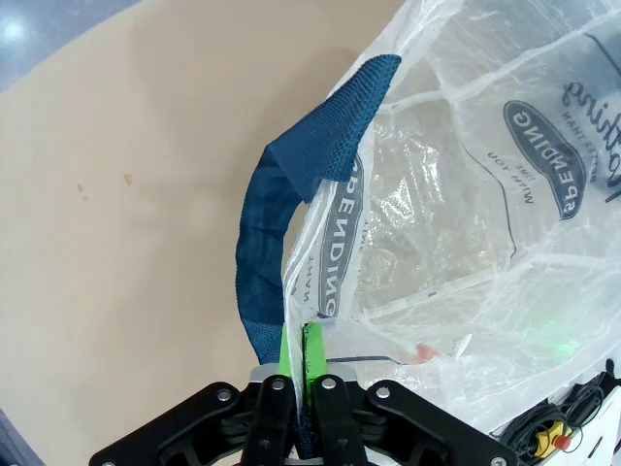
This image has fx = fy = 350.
> How far off is the spot at pixel 401,288 from whoever took this picture?
(A) 13.1 inches (B) 30.2 inches (C) 8.7 inches (D) 19.9 inches
A
> How far does the camera sit from the spot at pixel 130,392?
(A) 13.9 inches (B) 27.3 inches (C) 53.6 inches
A
> Estimate depth: the spot at pixel 37,84.
(A) 19.9 inches (B) 11.2 inches (C) 6.3 inches
B
